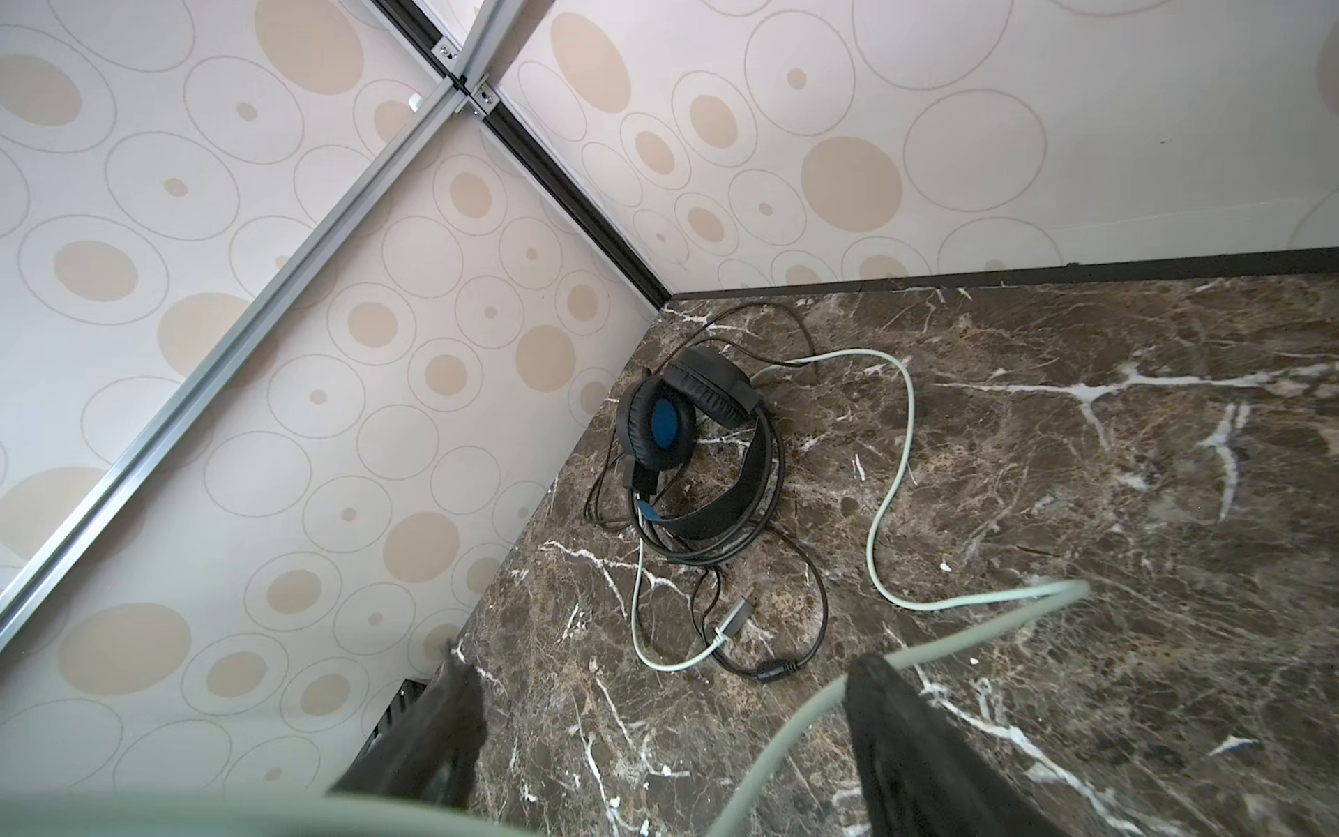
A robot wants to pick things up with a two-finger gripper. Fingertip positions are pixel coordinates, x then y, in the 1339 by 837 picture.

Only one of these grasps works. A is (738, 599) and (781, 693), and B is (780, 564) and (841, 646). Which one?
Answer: A

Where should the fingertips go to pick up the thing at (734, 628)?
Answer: [[739, 592], [782, 697]]

